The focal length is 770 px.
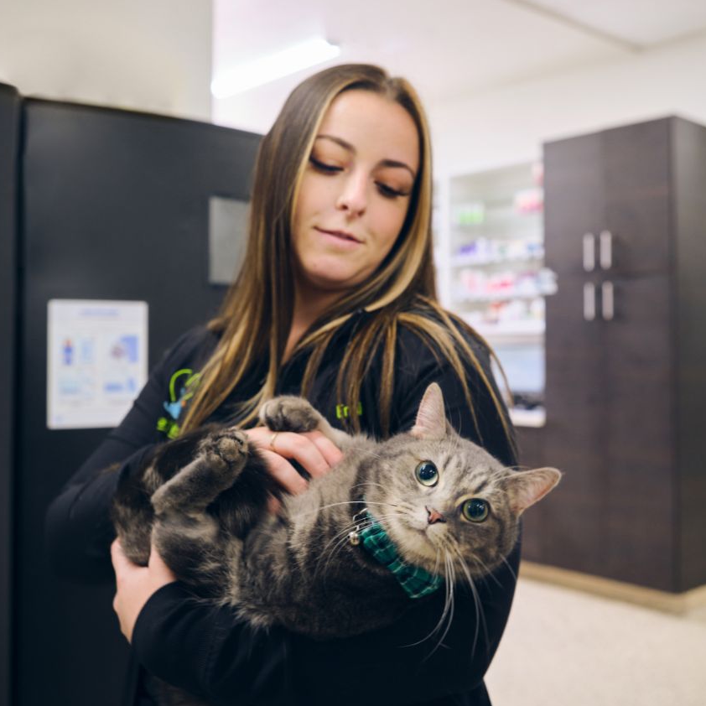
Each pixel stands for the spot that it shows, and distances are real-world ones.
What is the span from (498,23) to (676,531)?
2998mm

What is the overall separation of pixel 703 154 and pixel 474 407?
391cm

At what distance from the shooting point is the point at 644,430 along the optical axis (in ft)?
13.0

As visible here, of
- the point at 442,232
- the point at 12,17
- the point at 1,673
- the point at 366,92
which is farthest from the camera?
the point at 442,232

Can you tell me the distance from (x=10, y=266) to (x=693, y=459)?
3451mm

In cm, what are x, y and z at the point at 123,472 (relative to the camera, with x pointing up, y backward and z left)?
(-14, -87, 26)

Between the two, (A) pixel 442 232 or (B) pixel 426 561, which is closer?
(B) pixel 426 561

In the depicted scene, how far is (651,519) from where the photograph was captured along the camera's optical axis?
395cm

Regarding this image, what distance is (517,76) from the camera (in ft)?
17.7

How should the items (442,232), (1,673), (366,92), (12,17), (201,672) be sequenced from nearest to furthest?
(201,672) < (366,92) < (1,673) < (12,17) < (442,232)

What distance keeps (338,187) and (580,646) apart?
3.17 metres

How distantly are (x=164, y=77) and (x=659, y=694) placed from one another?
3.07 metres

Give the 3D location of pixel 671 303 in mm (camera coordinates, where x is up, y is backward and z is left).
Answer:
(249, -3874, -1609)

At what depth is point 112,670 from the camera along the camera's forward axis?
201 cm

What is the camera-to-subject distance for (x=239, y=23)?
4.31 meters

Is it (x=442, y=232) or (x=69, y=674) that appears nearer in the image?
(x=69, y=674)

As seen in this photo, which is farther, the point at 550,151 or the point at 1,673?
the point at 550,151

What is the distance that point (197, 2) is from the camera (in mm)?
3023

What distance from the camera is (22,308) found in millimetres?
1896

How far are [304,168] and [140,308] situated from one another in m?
1.23

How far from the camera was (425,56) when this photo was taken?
498 cm

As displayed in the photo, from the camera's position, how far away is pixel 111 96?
283 cm

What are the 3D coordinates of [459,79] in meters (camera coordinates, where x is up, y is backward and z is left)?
(1.96, -5.44, -0.77)
